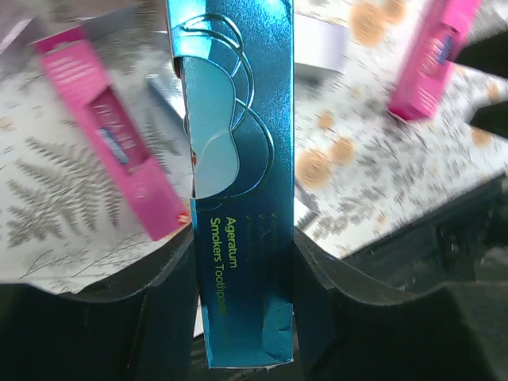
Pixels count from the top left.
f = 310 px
For the small pink box at pixel column 69, row 61, the width is 36 millimeters.
The true length of the small pink box at pixel column 69, row 61, not its pixel size, is 169 millimeters.
The nearer to the camera, of the pink toothpaste box at pixel column 443, row 32 and the blue-and-silver box at pixel column 232, row 45, is the blue-and-silver box.
Along the camera's viewing axis, the small pink box at pixel column 69, row 61 is 222 millimeters out.
